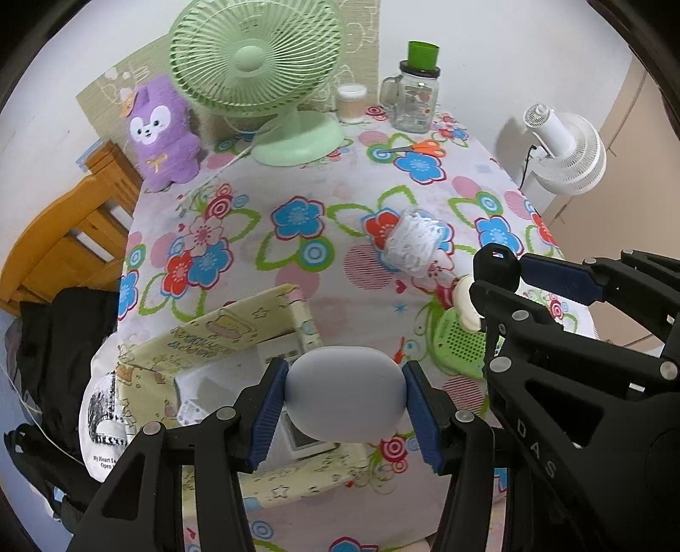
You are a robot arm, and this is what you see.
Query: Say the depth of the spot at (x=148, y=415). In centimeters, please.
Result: 18.3 centimeters.
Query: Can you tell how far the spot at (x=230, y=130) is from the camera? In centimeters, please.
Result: 43.2 centimeters.
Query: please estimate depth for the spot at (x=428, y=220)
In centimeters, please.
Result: 31.4 centimeters.
